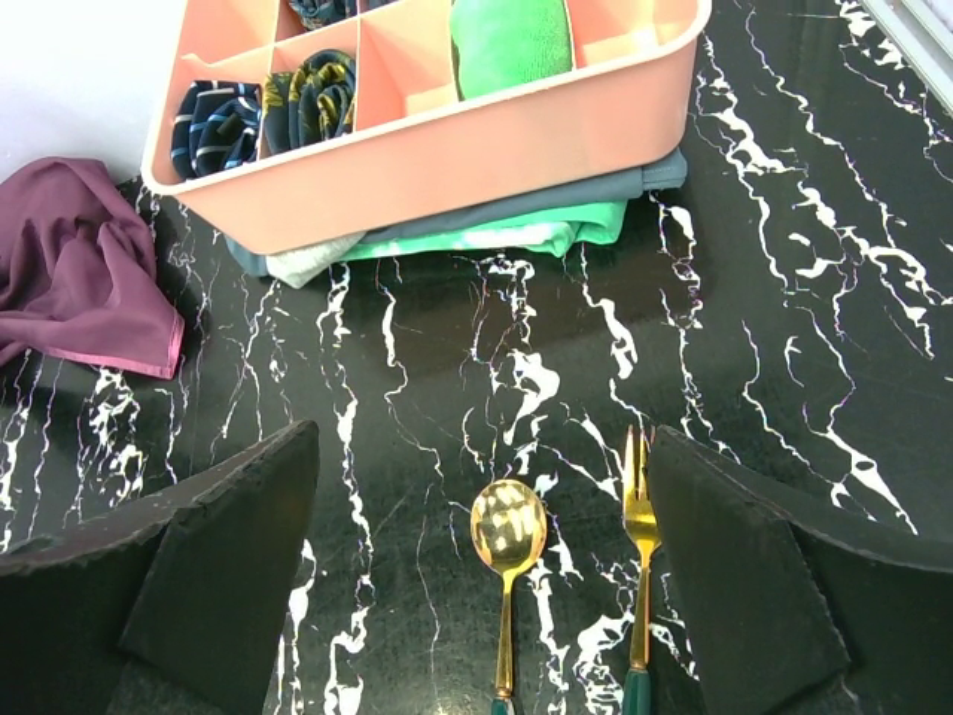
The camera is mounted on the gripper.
forward distance from the jaw tips along the gripper's pointing direction to the teal cloth at (511, 43) (centimetres) = 22.5
forward distance from the jaw tips along the gripper's pointing direction to the spoon at (508, 517) (centimetres) = 4.4
the spoon at (508, 517) left-right offset from the jaws (centimetres; positive means right) = +1.5
